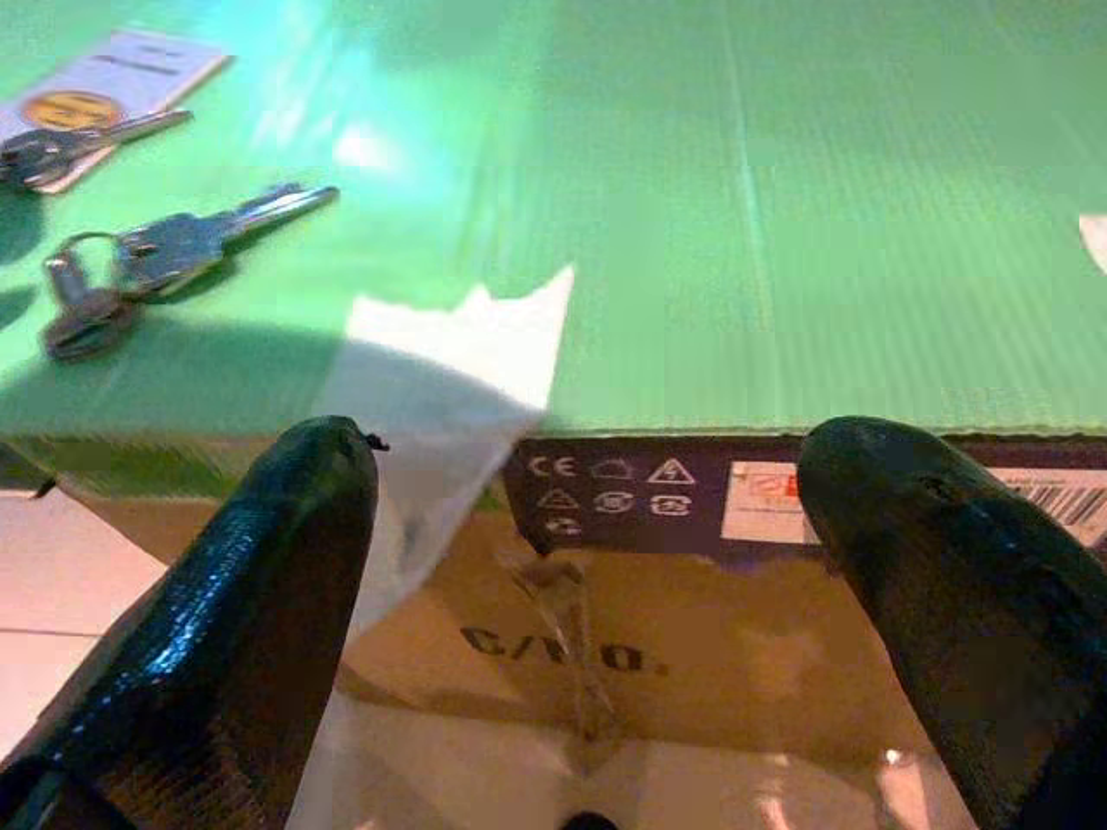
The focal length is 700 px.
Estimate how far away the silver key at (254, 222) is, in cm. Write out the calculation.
Actual size ≈ 5.2 cm
Edge pixels: (117, 274), (337, 192)
Size in pixels = √((337 − 117)² + (274 − 192)²) = 235 px
Depth = focal length × actual size / size in pixels = 700 × 5.2 / 235 = 15.5 cm
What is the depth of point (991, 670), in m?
0.066
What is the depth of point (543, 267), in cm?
14.6
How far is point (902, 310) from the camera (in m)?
0.129
